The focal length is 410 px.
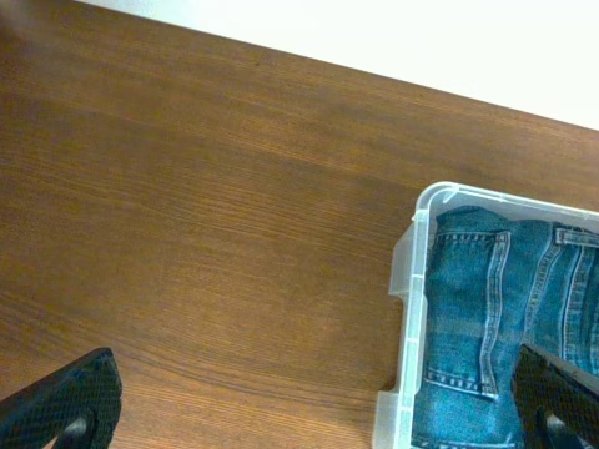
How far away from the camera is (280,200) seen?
48.3 cm

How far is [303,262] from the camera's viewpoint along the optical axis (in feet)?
1.521

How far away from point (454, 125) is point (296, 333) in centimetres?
33.6

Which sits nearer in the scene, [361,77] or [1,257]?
[1,257]

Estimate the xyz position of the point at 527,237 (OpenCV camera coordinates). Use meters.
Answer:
(0.202, 0.012, 0.347)

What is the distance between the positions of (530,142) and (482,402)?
1.191 ft

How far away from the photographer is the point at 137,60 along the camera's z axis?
524 mm

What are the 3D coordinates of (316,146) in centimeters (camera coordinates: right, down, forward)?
(2.2, -9.7, 50.5)

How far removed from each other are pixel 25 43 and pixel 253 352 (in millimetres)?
476

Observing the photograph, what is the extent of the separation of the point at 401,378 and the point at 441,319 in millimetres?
63

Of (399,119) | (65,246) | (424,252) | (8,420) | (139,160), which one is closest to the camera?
(8,420)

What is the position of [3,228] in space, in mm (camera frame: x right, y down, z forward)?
(-323, 5, 455)

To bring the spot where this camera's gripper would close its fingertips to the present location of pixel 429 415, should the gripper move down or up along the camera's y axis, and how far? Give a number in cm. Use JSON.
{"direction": "down", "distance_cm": 12.5}

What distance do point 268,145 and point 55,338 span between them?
313 millimetres

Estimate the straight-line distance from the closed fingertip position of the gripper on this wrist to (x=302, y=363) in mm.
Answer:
357

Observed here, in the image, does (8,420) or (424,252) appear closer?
(8,420)

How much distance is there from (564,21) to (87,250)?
562 mm

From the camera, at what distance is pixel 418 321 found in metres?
0.338

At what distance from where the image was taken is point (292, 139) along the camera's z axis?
0.506m

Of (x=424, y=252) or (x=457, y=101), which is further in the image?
(x=457, y=101)

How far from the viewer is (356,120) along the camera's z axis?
519 mm

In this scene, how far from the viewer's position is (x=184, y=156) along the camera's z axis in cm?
49.1

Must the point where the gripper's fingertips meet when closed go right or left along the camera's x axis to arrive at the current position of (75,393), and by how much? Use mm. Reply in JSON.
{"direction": "left", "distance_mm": 48}

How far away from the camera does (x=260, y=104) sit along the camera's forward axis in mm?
517

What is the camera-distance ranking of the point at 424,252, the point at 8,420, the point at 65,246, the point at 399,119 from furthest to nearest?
the point at 399,119
the point at 65,246
the point at 424,252
the point at 8,420

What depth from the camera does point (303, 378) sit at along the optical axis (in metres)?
0.429

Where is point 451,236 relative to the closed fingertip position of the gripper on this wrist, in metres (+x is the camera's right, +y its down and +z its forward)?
(0.136, -0.023, 0.270)
